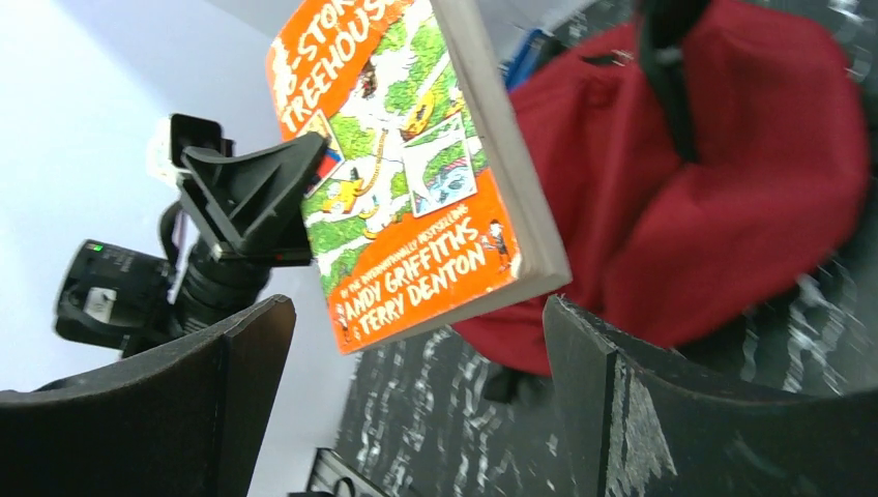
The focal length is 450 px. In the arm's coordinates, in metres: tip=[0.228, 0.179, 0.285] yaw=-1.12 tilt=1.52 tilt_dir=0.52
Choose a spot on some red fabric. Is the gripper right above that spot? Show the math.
Red fabric: at (693, 237)
Spot straight below the gripper: (787, 422)
Offset right in the image ≈ 0.024 m, after correcting for the viewing angle (in raw pixels, the point is left of the landing spot)
Offset up in the image ≈ 0.092 m
Image right, in the arm's axes = (cos(yaw), sin(yaw)) = (cos(-1.12), sin(-1.12)) = (0.436, -0.900)
Image up, in the arm's axes = (-sin(yaw), cos(yaw)) = (0.900, 0.436)
Move = offset right × image right + offset up × image up = 0.024 × (0.436, -0.900) + 0.092 × (0.900, 0.436) = (0.093, 0.019) m
New position = tip + move = (0.228, 0.179) + (0.093, 0.019) = (0.321, 0.198) m
Distance to move = √(0.093² + 0.019²) = 0.095 m
Lined up (within 0.02 m)? 0.095 ≥ 0.02, so no
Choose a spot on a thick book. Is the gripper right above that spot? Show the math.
Thick book: at (437, 247)
Spot straight below the gripper: (787, 422)
Offset right in the image ≈ -0.025 m
Offset up in the image ≈ 0.050 m
Image right, in the arm's axes = (cos(yaw), sin(yaw)) = (cos(-1.12), sin(-1.12)) = (0.436, -0.900)
Image up, in the arm's axes = (-sin(yaw), cos(yaw)) = (0.900, 0.436)
Move = offset right × image right + offset up × image up = -0.025 × (0.436, -0.900) + 0.050 × (0.900, 0.436) = (0.034, 0.044) m
New position = tip + move = (0.228, 0.179) + (0.034, 0.044) = (0.262, 0.223) m
Distance to move = √(0.034² + 0.044²) = 0.056 m
Lined up (within 0.02 m)? 0.056 ≥ 0.02, so no
